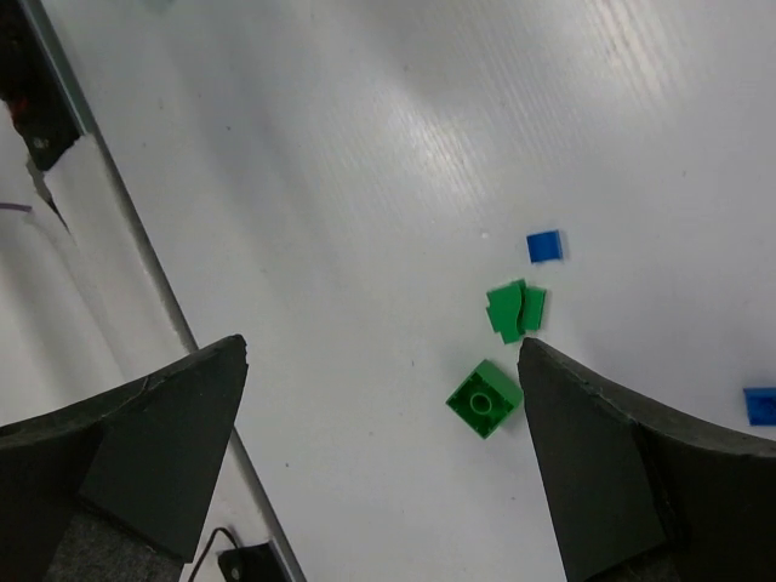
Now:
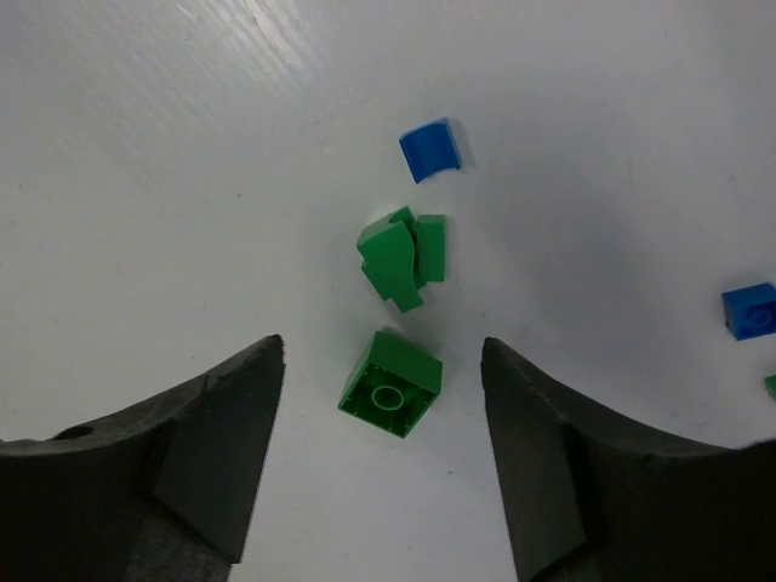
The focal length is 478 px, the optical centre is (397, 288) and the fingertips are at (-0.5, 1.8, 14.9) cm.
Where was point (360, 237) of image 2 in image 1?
[490, 289]
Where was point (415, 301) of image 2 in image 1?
[514, 337]
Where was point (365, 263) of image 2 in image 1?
[489, 305]
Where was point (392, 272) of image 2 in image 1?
[504, 313]
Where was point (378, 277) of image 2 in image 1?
[495, 315]
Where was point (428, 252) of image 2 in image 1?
[530, 310]
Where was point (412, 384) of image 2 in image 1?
[499, 395]
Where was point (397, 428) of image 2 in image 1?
[481, 429]
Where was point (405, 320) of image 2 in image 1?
[506, 352]
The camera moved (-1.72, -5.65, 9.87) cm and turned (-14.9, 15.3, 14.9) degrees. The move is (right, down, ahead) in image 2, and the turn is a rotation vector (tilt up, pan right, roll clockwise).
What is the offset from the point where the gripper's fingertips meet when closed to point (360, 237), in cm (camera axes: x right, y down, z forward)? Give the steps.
Match in image 1: (490, 289)
Lens distortion: small
With the camera's turn undone = (490, 289) rotated by (14.9, -15.3, -14.9) degrees = (343, 155)
Shift in y = 155 - 237 = -82 px
Pixels from centre = 155 - 288 = -133 px
Depth = (focal length × move down - pixels from centre × move ahead) / shift = (478 × (-5.65) - (-133) × 9.87) / (-82) = (-2700.7 - (-1312.71)) / (-82) = -1387.99 / (-82) = 16.9 cm
Right of the camera = (x - centre x) × depth / focal length = (360 - 397) × 16.9 / 478 = -1.3 cm
Down from the camera = (y - centre y) × depth / focal length = (237 - 288) × 16.9 / 478 = -1.8 cm
From the fingertips = (right, down, depth) - fingertips = (-1.3, -1.8, 16.9) - (-0.5, 1.8, 14.9) = (-0.8, -3.6, 2.0) cm
Between the fingers? no
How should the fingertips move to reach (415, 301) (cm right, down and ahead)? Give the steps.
Match in image 1: (514, 337)
Lens distortion: small
With the camera's turn undone = (514, 337) rotated by (14.9, -15.3, -14.9) degrees = (378, 198)
Shift in y = 198 - 301 = -103 px
Pixels from centre = 198 - 288 = -90 px
Depth = (focal length × move down - pixels from centre × move ahead) / shift = (478 × (-5.65) - (-90) × 9.87) / (-103) = (-2700.7 - (-888.3)) / (-103) = -1812.4 / (-103) = 17.6 cm
Right of the camera = (x - centre x) × depth / focal length = (415 - 397) × 17.6 / 478 = 0.7 cm
Down from the camera = (y - centre y) × depth / focal length = (301 - 288) × 17.6 / 478 = 0.5 cm
From the fingertips = (right, down, depth) - fingertips = (0.7, 0.5, 17.6) - (-0.5, 1.8, 14.9) = (1.2, -1.3, 2.7) cm
Between the fingers? no
